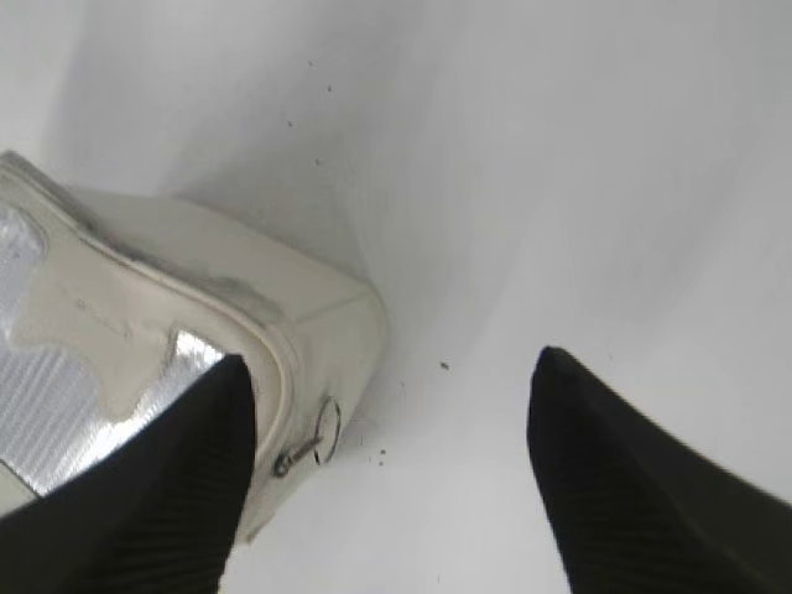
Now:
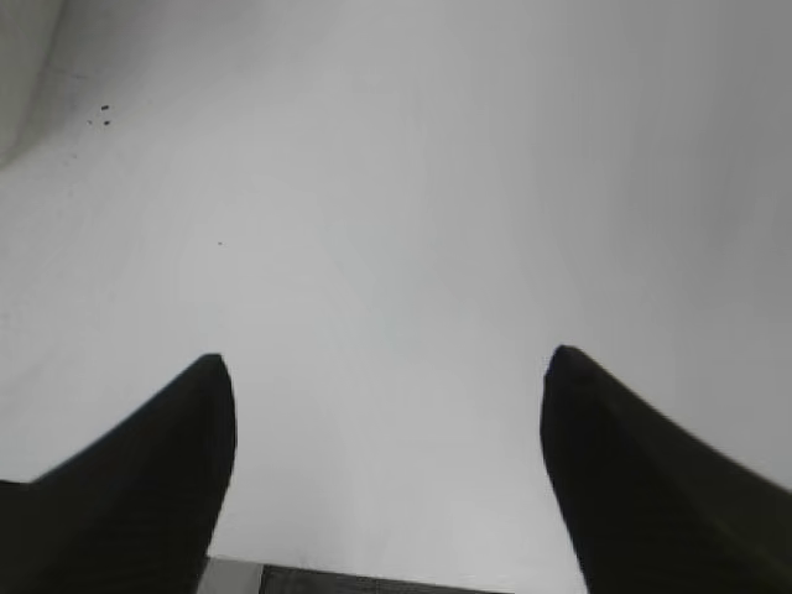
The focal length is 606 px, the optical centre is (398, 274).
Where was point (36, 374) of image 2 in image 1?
out of view
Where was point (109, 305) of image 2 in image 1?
out of view
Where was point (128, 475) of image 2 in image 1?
on the gripper
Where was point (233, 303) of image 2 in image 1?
out of view
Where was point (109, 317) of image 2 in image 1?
out of view
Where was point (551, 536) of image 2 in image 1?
out of view
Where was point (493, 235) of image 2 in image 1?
out of view
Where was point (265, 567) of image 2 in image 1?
out of view
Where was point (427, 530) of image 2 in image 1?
out of view
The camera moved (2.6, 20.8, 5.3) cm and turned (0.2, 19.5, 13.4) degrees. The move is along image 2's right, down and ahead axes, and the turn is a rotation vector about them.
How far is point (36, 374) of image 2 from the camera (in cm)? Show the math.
Same point in image 1: out of view, so can't triangulate
Depth ≈ 27.9 cm
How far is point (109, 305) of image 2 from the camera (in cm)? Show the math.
Same point in image 1: out of view, so can't triangulate
Depth ≈ 28.0 cm
